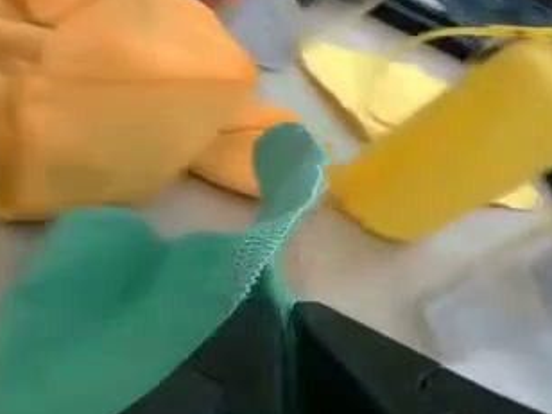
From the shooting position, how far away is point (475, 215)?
0.503 metres

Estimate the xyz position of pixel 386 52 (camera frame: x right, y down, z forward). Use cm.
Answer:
(10.5, -14.9, 60.5)

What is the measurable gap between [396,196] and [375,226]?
0.092ft

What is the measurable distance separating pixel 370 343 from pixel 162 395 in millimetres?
31

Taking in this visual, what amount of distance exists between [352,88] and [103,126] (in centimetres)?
27.7

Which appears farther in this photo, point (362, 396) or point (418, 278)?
point (418, 278)

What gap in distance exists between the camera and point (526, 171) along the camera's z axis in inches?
13.54

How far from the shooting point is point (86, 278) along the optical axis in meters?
0.214

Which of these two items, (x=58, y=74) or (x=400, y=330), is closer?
(x=58, y=74)

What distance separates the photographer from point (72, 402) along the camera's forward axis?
0.573 feet

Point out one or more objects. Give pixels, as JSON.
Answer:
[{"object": "green cloth", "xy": [275, 239]}]

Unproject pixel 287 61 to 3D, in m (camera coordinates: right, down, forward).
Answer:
(0.008, -0.110, 0.466)

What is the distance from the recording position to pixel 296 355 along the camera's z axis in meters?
0.092

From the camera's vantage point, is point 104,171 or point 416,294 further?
point 416,294

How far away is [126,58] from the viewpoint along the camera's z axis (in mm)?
269

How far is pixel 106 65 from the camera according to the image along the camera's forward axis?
264 mm

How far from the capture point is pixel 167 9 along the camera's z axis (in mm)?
299

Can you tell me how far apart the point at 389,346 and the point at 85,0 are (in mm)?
256
